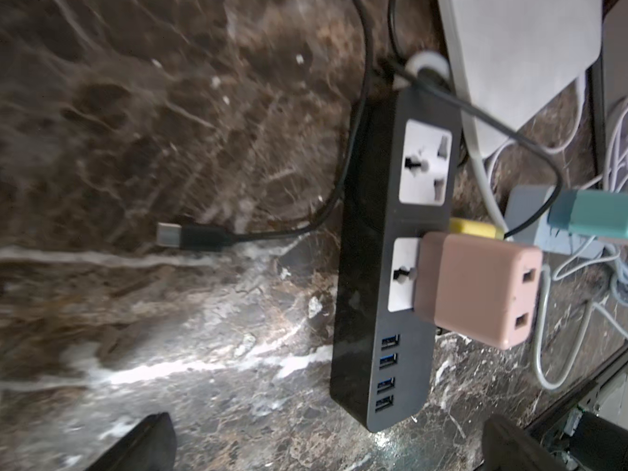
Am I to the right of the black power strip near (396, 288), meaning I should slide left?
no
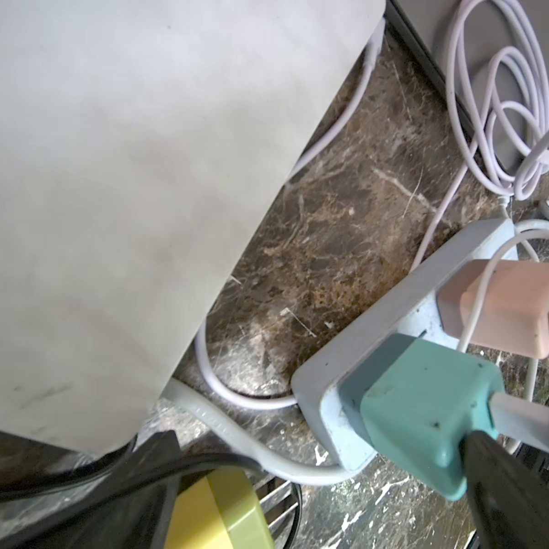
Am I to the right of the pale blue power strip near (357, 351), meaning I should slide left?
no
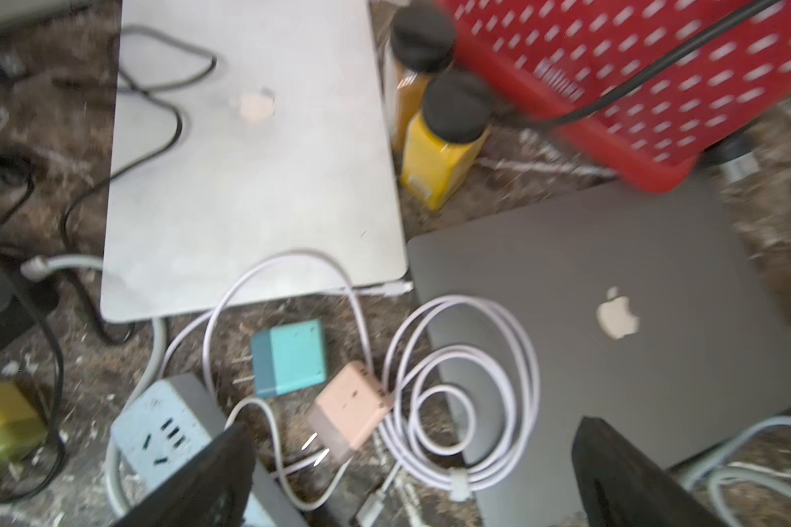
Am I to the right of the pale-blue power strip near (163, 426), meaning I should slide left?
yes
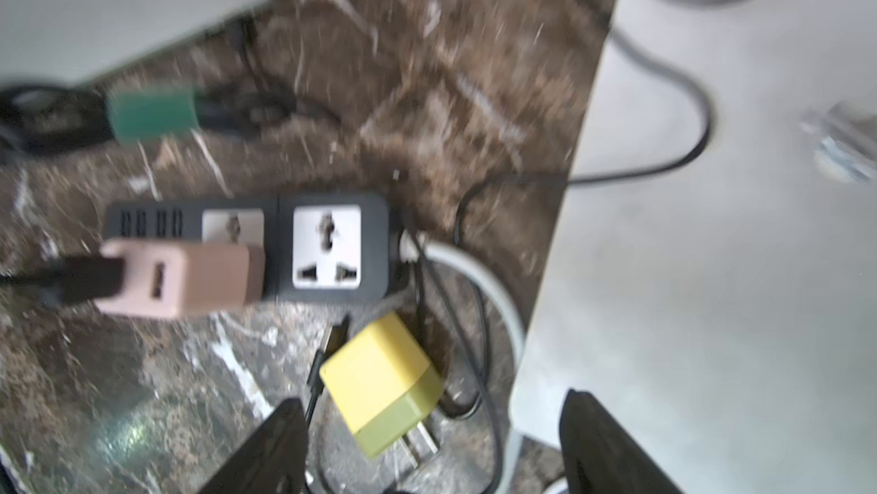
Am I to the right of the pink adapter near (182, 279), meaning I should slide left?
yes
